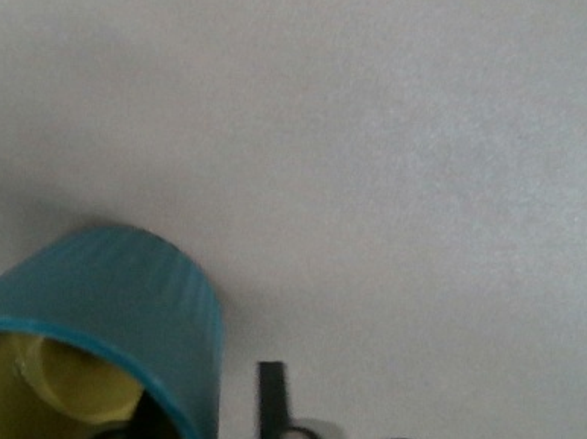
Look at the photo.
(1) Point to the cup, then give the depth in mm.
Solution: column 93, row 300, 137 millimeters
